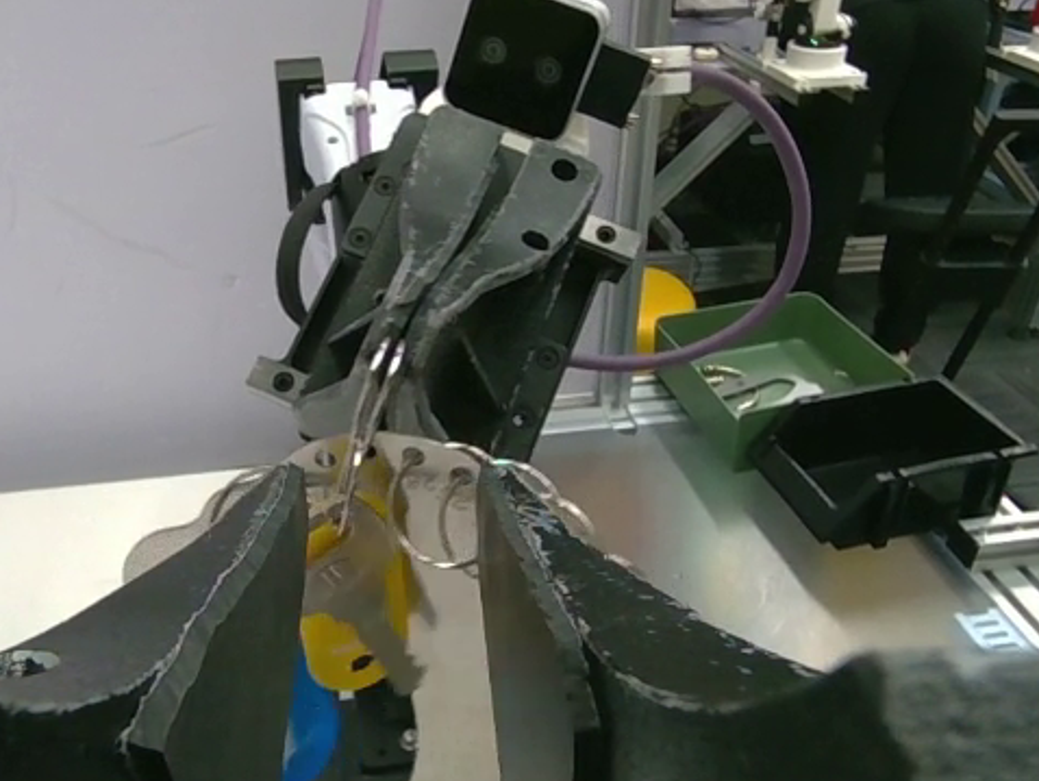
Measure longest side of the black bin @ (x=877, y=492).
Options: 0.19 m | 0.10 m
0.19 m

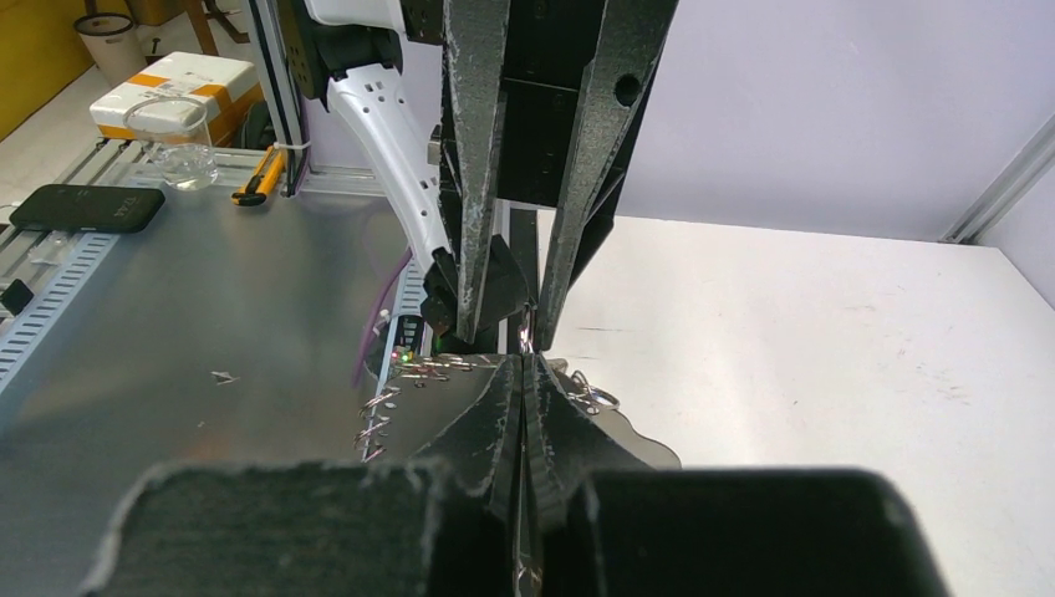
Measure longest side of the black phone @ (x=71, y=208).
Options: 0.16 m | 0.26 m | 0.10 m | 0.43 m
0.16 m

